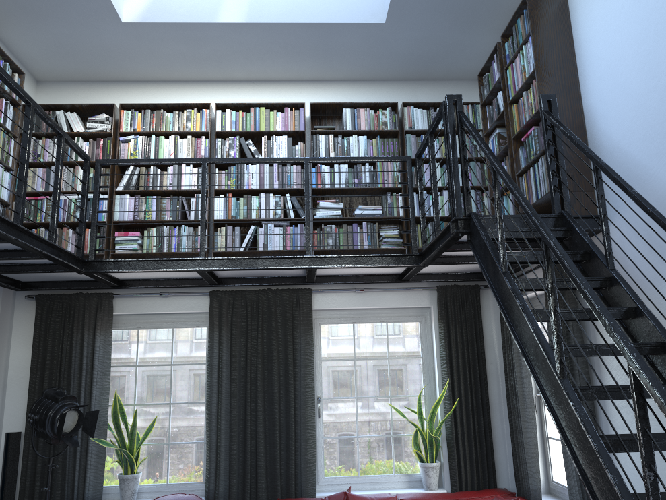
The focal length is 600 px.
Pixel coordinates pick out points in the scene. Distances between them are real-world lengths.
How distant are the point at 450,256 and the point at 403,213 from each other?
890mm

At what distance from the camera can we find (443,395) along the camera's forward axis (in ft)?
16.9

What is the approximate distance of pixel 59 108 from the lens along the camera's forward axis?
5637 mm

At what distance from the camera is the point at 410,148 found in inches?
223

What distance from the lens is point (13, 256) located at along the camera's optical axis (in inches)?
161

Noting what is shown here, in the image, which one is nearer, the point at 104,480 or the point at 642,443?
the point at 642,443

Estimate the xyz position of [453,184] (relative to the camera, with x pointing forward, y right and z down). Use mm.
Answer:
(3711, 753, -410)

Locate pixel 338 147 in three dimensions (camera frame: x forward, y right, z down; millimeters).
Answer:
(5643, 51, -978)

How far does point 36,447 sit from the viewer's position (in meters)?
5.14

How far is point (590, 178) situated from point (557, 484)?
2.54 meters

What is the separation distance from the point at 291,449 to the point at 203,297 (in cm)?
156

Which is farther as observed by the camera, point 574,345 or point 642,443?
point 574,345

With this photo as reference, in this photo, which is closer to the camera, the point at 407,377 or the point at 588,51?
the point at 588,51

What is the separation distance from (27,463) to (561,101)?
16.6 feet

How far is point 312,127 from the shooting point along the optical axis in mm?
5926

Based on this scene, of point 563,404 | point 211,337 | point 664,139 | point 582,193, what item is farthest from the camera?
point 211,337

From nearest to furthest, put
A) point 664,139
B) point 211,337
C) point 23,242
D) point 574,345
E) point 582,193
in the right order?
point 574,345
point 664,139
point 23,242
point 582,193
point 211,337

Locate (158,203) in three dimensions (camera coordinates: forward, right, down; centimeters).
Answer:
(544, -159, -42)

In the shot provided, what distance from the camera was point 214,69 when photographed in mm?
5746

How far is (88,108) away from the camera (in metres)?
5.65

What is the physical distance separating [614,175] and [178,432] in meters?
4.23

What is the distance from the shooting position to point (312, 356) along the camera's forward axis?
5.42 meters

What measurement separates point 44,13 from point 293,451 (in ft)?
13.7
